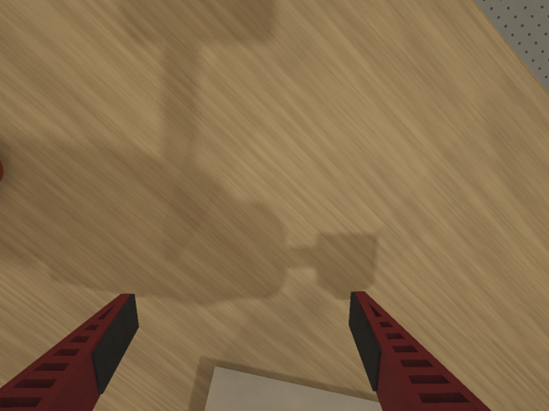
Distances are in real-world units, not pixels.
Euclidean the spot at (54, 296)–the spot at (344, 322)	147 mm
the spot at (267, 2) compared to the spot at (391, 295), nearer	the spot at (267, 2)
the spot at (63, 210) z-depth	166 mm
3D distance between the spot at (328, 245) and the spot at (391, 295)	41 mm
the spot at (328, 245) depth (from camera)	170 mm
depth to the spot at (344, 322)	181 mm
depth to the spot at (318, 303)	178 mm
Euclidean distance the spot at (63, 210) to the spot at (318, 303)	130 mm
